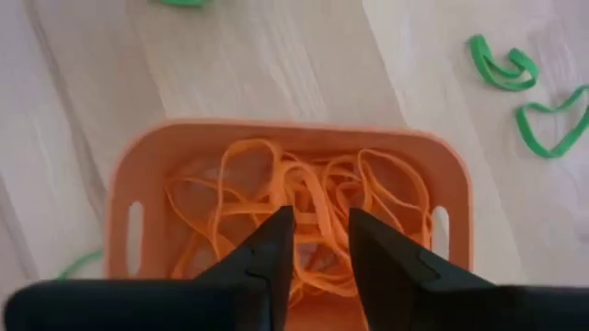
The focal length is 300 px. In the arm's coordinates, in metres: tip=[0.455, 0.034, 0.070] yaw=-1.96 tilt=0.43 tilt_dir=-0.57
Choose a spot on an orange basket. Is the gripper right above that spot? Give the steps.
Orange basket: pixel (180, 139)
Going straight down, the gripper lands at: (309, 208)
Gap right in the picture ≈ -0.063 m
Gap up in the picture ≈ 0.034 m
Picture right, in the arm's axes = (cos(yaw), sin(yaw)) = (cos(-1.96), sin(-1.96)) = (-0.379, -0.925)
Picture up, in the arm's axes = (-sin(yaw), cos(yaw)) = (0.925, -0.379)
Move = gap right * picture right + gap up * picture up = -0.063 * (-0.379, -0.925) + 0.034 * (0.925, -0.379) = (0.055, 0.045) m
Goal = tip + move = (0.455, 0.034) + (0.055, 0.045) = (0.510, 0.079) m
Distance to move = sqrt(0.055^2 + 0.045^2) = 0.071 m
Lined up (within 0.02 m)? 0.071 >= 0.02, so no
